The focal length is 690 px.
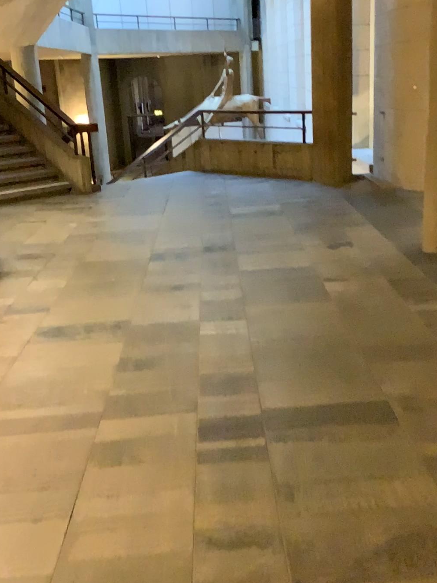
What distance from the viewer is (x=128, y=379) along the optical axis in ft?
12.2

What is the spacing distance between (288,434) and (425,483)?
25.5 inches

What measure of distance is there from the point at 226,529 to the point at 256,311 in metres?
2.27

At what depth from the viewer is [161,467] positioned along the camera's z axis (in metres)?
2.88

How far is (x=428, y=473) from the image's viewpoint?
8.84 ft

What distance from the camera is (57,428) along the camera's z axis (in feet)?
10.7

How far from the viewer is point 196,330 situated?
14.3 ft

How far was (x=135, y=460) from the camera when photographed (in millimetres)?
2940

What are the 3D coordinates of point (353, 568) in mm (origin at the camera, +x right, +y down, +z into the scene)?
(431, 882, 2232)

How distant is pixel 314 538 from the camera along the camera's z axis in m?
2.38

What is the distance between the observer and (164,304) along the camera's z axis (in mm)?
4860

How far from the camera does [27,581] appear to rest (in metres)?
2.31

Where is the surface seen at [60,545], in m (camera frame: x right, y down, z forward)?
(-0.54, 0.88, 2.46)

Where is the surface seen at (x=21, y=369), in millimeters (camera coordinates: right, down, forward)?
(-1102, 436, 3960)
